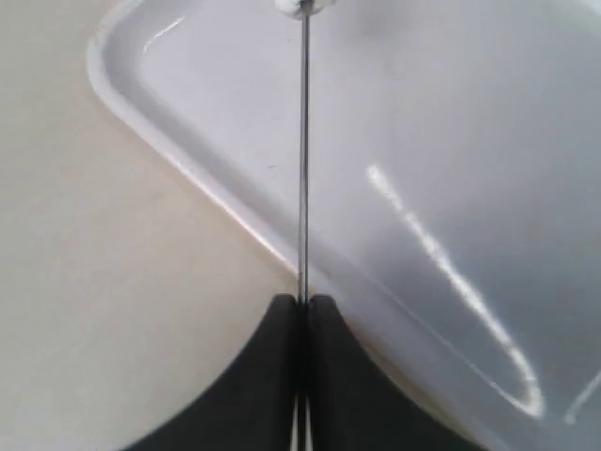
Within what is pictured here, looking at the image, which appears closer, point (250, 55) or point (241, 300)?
point (241, 300)

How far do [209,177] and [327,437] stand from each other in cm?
12.3

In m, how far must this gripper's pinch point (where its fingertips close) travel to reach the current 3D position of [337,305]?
0.04

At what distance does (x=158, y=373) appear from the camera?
6.12 inches

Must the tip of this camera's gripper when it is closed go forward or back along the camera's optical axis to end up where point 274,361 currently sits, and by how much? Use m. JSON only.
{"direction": "back", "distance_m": 0.036}

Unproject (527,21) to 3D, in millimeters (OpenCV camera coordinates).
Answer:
(96, -77, 197)

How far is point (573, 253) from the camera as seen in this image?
175 mm

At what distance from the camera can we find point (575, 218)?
0.18 m

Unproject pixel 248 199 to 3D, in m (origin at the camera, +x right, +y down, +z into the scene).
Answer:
(-0.019, -0.002, 0.172)

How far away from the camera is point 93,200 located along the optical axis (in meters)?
0.17

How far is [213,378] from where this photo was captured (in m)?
0.16

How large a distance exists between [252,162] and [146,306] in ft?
0.21

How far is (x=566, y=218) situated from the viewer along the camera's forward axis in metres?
0.18

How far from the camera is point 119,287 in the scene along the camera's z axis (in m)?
0.16

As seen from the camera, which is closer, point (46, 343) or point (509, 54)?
point (46, 343)

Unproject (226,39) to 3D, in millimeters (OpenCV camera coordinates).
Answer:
(-30, -68, 193)

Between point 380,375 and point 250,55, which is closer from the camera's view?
point 380,375

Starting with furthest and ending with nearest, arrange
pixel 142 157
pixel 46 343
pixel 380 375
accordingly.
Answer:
pixel 142 157
pixel 46 343
pixel 380 375

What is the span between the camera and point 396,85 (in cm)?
18.5

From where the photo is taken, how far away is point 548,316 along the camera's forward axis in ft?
0.55

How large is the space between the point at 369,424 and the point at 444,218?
12.0 cm

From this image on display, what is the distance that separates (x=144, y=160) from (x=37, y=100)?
4.6 cm

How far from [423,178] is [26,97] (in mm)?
153

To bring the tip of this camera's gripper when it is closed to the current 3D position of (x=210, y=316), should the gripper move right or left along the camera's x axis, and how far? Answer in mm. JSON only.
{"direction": "left", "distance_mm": 32}

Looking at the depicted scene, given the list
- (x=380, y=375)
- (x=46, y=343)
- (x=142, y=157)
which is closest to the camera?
(x=380, y=375)

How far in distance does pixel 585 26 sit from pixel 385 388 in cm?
19.5

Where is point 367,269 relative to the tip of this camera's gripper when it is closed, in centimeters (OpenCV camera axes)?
(2.3, -0.9, 4.6)
